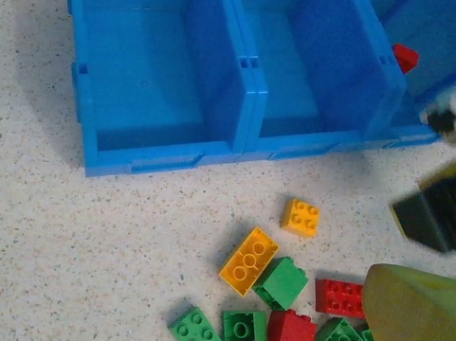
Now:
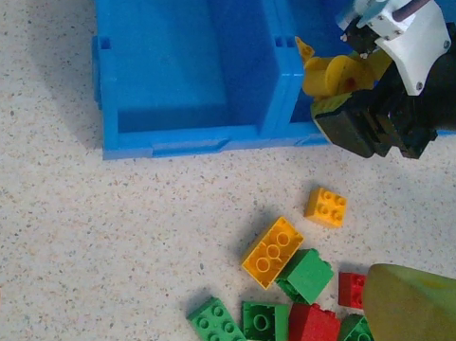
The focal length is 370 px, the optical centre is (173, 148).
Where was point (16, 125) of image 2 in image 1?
[4, 147]
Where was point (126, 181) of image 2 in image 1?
[108, 197]
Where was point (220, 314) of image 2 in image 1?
[199, 321]
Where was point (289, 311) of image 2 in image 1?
[268, 318]
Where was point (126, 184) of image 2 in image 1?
[108, 200]
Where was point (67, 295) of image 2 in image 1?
[52, 307]
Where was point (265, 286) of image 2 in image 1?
[243, 294]
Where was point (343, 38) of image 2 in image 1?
moved
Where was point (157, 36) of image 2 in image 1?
[137, 61]
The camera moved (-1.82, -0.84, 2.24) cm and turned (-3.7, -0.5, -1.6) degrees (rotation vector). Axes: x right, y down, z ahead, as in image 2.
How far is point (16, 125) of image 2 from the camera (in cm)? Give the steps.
In image 1: (4, 147)
Lens distortion: small
Corrected for the turn = (4, 147) rotated by (3.7, 0.5, 1.6) degrees = (8, 118)
Shift in x = 8 - 16 = -8 px, too small to triangulate
Depth ~ 35.3 cm
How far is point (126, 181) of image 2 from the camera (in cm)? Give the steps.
In image 1: (108, 197)
Lens distortion: small
Corrected for the turn = (108, 197) rotated by (3.7, 0.5, 1.6) degrees = (111, 171)
Shift in x = 111 - 126 = -15 px
Pixels from centre = 111 - 173 = -62 px
Depth = (focal length * move right - pixels from centre * move ahead) / shift = (370 * (-1.82) - (-62) * 2.24) / (-15) = (-673.4 - (-138.88)) / (-15) = -534.52 / (-15) = 35.6 cm
